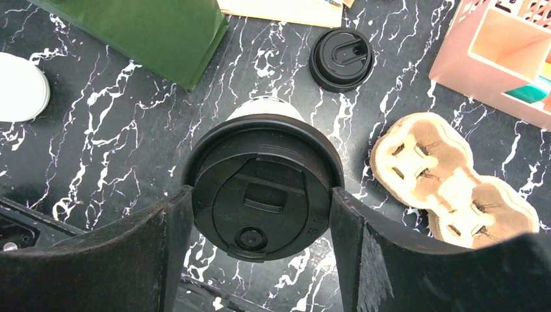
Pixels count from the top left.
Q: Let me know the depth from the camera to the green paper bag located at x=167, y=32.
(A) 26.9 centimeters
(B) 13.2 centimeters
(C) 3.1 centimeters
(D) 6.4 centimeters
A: (A)
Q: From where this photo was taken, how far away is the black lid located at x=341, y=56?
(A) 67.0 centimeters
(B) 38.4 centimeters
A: (B)
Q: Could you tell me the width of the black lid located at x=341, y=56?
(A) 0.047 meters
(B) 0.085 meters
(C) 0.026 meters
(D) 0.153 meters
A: (B)
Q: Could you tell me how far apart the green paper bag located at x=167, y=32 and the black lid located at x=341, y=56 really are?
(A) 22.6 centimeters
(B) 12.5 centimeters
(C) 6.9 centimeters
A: (A)
